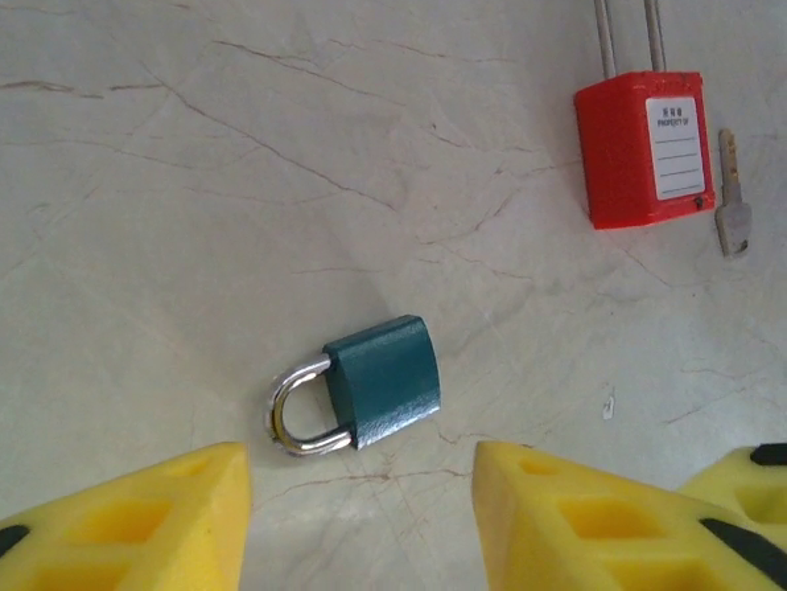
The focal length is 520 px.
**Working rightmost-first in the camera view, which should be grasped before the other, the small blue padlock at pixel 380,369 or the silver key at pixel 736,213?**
the silver key

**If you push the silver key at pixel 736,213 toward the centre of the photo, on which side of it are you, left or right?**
right

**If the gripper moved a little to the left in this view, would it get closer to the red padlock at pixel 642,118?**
no

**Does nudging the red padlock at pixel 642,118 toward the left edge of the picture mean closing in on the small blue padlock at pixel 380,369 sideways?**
yes

